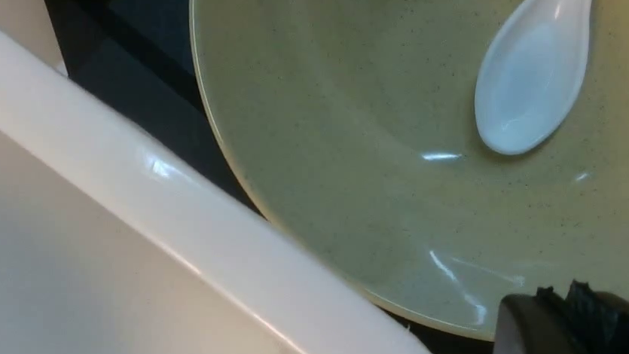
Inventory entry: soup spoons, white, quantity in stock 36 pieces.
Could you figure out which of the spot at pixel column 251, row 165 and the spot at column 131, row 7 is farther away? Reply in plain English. The spot at column 131, row 7 lies farther out.
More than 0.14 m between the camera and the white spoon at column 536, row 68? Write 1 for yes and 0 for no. 1
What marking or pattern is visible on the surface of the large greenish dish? Small dark speckles
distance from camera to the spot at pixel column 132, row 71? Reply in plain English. Roughly 0.289 m.
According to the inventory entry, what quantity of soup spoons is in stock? The inventory entry lists 36 pieces in stock.
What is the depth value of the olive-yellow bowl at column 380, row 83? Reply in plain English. Maybe 0.305 m.
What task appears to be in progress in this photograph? A gripper appears to be handling tableware, either placing a spoon in a dish or retrieving it.
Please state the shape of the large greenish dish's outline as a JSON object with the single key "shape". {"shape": "round"}
